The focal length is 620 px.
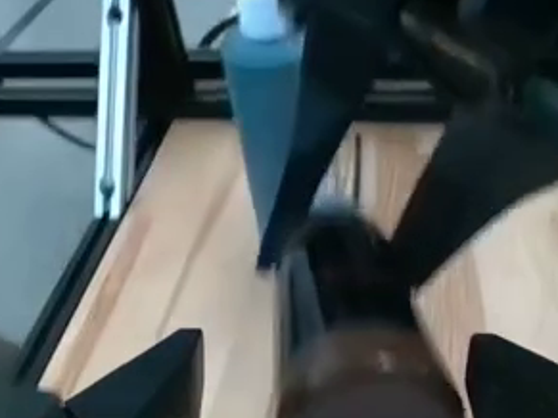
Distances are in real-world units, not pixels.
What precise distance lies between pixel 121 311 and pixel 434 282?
17.7cm

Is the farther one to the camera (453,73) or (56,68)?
(56,68)

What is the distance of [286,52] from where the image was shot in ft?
0.909

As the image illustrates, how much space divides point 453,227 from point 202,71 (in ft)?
1.163

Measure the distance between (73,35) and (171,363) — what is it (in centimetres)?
256.2

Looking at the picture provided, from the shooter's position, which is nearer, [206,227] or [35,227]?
[206,227]

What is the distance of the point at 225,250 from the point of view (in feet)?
1.250

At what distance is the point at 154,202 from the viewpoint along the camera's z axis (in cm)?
42.3

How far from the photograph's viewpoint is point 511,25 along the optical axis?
13.7cm

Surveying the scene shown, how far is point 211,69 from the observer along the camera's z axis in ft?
1.603

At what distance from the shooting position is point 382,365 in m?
0.102

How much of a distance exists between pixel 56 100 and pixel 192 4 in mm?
140

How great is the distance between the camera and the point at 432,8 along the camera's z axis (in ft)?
0.503

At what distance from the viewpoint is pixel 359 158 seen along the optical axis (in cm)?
42.7

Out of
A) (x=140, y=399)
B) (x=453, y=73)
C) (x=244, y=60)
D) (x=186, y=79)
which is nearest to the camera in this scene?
(x=140, y=399)

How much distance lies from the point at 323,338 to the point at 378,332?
0.39 inches

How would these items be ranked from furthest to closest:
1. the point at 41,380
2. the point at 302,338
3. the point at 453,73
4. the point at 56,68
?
the point at 56,68, the point at 41,380, the point at 453,73, the point at 302,338

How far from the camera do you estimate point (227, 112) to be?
47.9cm

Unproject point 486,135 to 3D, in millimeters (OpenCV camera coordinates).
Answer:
(50, -18, 152)

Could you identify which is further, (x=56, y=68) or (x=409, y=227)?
(x=56, y=68)

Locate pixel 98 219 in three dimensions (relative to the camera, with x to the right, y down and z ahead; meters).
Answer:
(-0.121, 0.007, 0.418)

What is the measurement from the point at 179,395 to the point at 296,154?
0.091m

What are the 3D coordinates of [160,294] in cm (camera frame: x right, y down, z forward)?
(-6.9, 5.0, 36.2)
